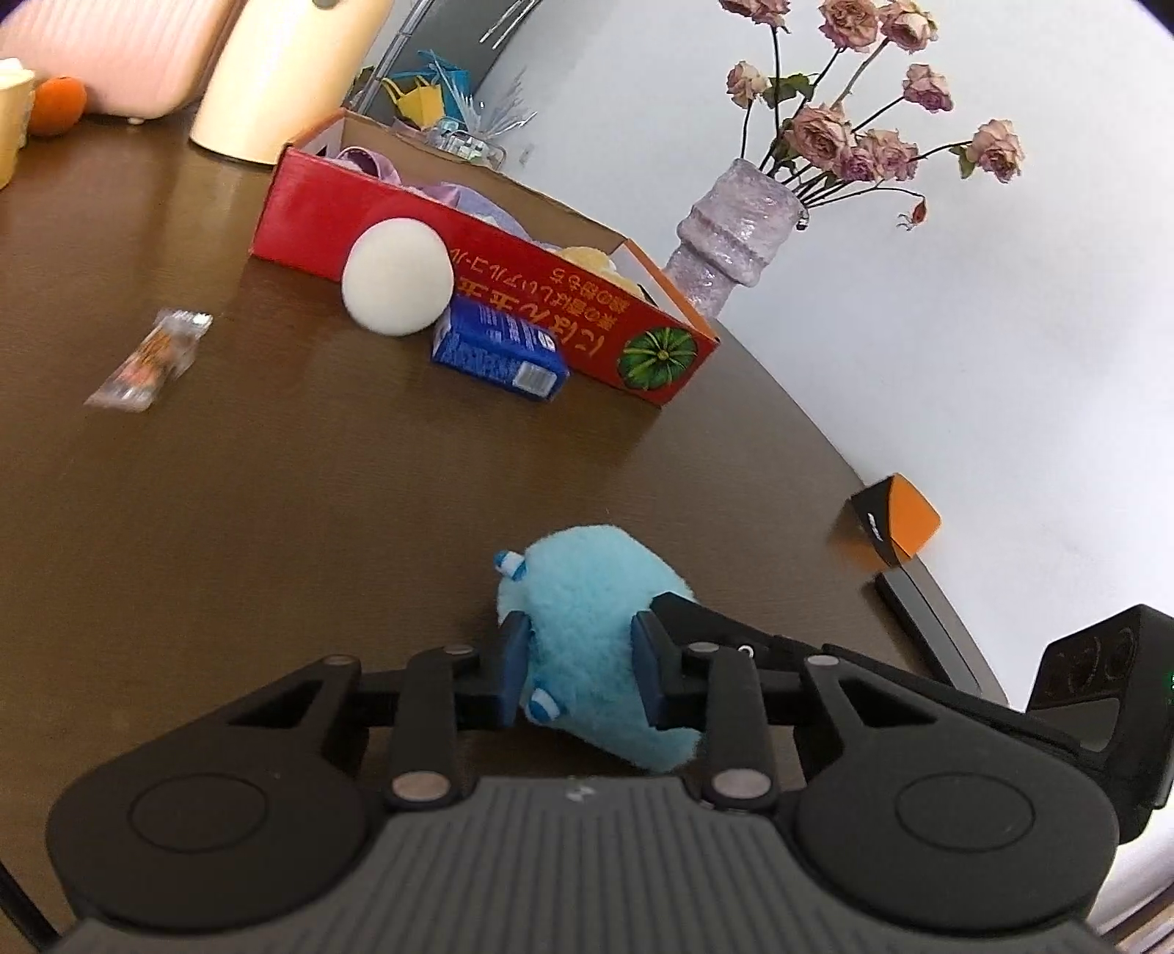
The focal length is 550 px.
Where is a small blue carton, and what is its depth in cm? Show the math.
Pixel: (499, 352)
Edges: (437, 324), (567, 377)
Apparent span = √((567 - 437)² + (377 - 324)²) = 140 px
Real span ≈ 8.1 cm
Distance = focal length · real span / apparent span = 550 · 8.1 / 140 = 31.8 cm
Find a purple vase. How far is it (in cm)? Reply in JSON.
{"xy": [726, 235], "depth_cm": 65.6}
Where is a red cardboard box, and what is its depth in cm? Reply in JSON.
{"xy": [469, 249], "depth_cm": 29.7}
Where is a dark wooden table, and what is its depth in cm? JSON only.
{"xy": [293, 514], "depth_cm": 17.0}
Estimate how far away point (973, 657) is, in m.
0.492
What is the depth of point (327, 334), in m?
0.253
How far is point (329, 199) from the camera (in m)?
0.249
